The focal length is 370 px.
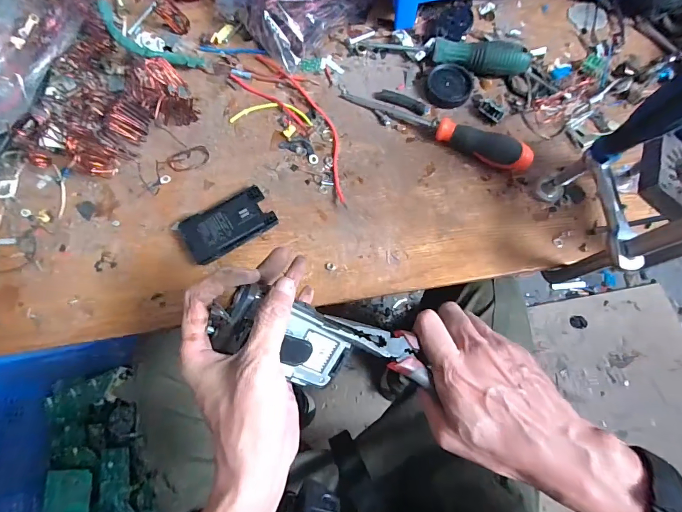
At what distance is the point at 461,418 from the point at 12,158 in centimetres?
51.2

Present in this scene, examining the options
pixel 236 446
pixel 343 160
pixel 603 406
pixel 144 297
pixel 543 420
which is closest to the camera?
pixel 236 446

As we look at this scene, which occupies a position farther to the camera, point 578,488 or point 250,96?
point 250,96

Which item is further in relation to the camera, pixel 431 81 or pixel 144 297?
pixel 431 81

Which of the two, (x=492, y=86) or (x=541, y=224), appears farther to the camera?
(x=492, y=86)

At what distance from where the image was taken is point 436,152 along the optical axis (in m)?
0.418

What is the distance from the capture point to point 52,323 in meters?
0.360

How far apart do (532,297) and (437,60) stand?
89.8cm

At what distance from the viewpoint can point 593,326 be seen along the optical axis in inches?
41.93

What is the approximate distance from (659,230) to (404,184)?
22.0 cm

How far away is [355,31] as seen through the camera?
46.7 centimetres

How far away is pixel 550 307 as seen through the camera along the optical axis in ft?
3.618

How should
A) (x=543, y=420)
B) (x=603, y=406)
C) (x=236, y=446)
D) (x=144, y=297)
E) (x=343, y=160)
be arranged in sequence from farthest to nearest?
1. (x=603, y=406)
2. (x=343, y=160)
3. (x=144, y=297)
4. (x=543, y=420)
5. (x=236, y=446)

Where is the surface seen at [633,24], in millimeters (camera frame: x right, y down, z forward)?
(375, -297, 478)

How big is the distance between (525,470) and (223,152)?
1.323 ft

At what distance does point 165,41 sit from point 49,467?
97.8 centimetres

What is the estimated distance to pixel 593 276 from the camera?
1124mm

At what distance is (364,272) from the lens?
0.380 meters

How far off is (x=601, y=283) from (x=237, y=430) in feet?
4.077

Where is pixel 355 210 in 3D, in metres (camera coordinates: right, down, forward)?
(0.015, -0.048, 0.398)

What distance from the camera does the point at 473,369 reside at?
0.277 metres

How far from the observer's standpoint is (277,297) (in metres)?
0.243

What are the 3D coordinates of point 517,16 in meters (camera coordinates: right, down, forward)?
(0.227, -0.308, 0.479)
